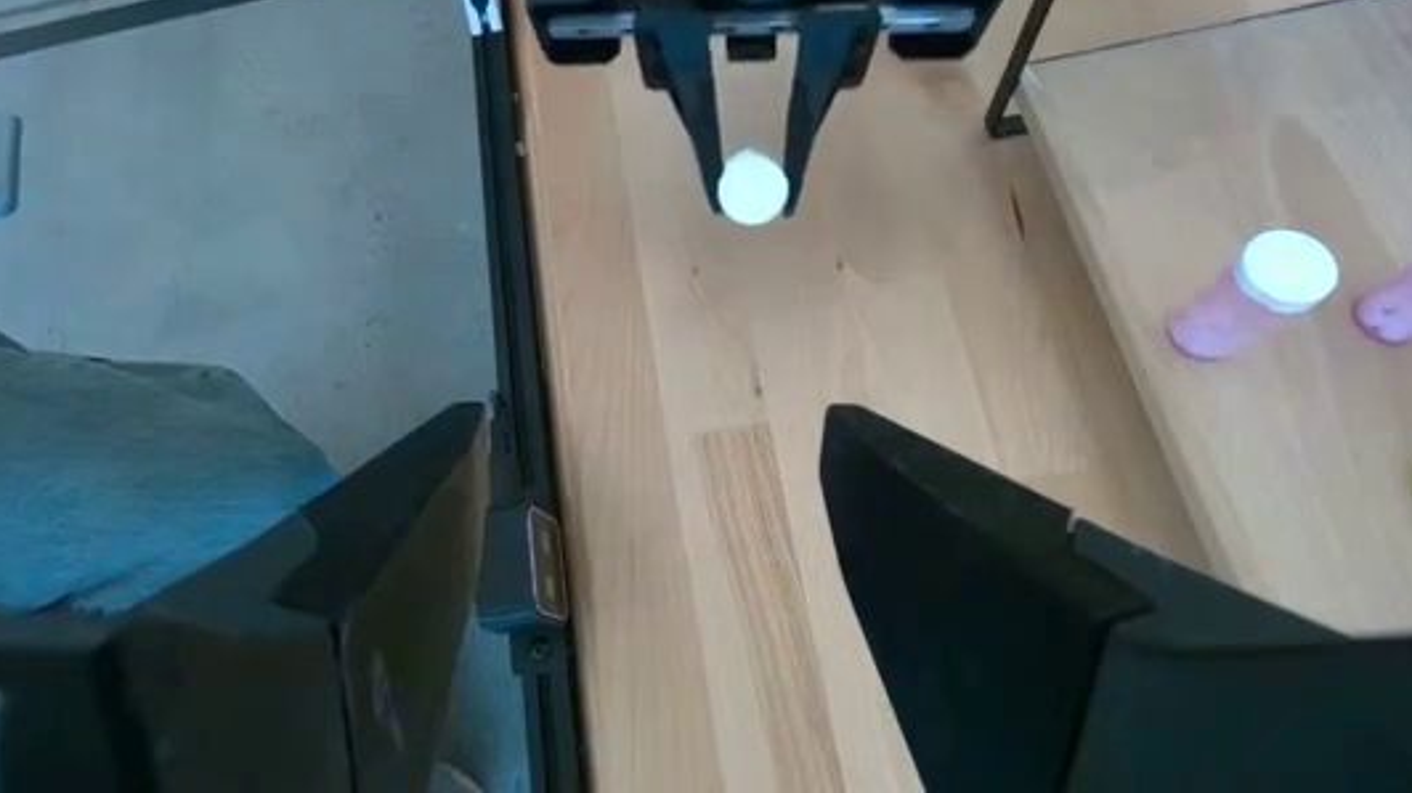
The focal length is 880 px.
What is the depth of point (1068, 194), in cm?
37.3
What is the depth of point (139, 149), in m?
1.613
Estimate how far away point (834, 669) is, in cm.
35.3
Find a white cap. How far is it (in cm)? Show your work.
Location: (1288, 266)
Endpoints: (1255, 302), (1317, 240)
Apparent size = sqrt((1317 - 1255)^2 + (302 - 240)^2) = 88 px
Actual size ≈ 2.9 cm
Distance from the camera = focal length * actual size / apparent size = 880 * 2.9 / 88 = 29.0 cm
